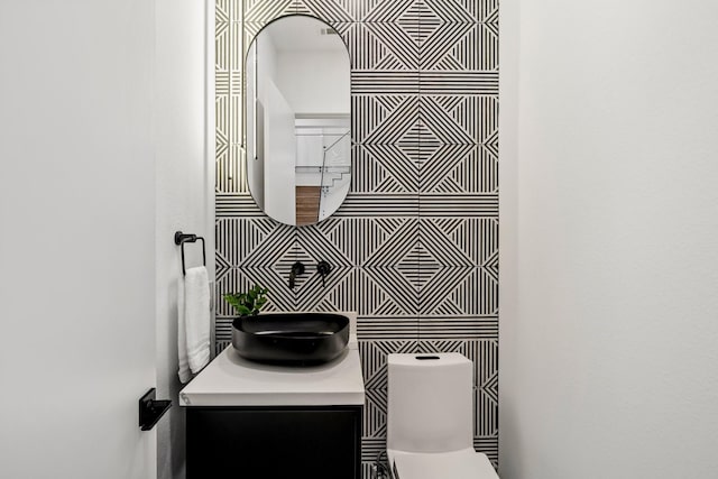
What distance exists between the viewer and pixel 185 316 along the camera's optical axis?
1.66 metres

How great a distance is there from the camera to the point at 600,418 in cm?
135

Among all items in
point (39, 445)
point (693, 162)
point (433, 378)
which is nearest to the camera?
point (39, 445)

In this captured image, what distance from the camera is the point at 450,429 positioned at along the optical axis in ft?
6.44

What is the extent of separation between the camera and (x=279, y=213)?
7.01 ft

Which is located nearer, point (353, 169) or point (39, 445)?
point (39, 445)

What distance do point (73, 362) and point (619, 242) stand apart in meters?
1.23

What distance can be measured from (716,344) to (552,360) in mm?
766

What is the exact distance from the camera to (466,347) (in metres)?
2.18

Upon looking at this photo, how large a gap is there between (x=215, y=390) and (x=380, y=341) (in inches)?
34.3

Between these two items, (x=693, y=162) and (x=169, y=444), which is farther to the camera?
(x=169, y=444)

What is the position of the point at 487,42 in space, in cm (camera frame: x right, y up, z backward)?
(57, 87, -216)

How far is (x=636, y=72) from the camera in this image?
3.90ft

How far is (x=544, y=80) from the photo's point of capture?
5.77 ft

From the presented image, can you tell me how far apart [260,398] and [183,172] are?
0.83 m

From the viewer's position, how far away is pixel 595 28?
4.55ft

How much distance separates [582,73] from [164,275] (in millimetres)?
1414

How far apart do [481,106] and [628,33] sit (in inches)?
37.5

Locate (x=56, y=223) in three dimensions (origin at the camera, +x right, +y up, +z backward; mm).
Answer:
(-420, 22, -680)

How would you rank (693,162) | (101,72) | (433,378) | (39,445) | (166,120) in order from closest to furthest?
(39,445) → (101,72) → (693,162) → (166,120) → (433,378)

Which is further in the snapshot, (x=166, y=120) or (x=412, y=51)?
(x=412, y=51)

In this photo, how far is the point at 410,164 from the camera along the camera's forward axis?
2.16 m

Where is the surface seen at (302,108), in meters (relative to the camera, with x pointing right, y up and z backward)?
(-0.25, 0.57, -2.13)
